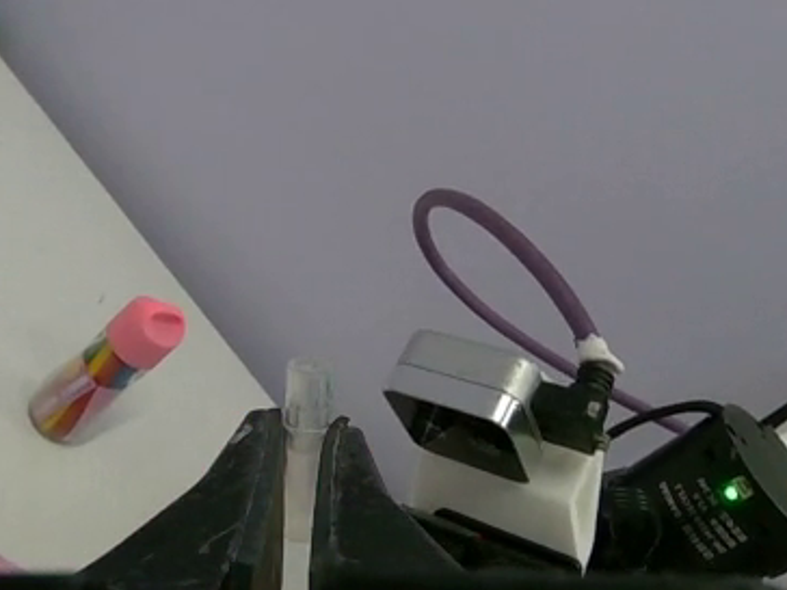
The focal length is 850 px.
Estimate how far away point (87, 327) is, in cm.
70.0
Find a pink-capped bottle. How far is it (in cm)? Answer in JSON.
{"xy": [145, 331], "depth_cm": 53.7}
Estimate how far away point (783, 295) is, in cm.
70.0
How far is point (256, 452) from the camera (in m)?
0.123
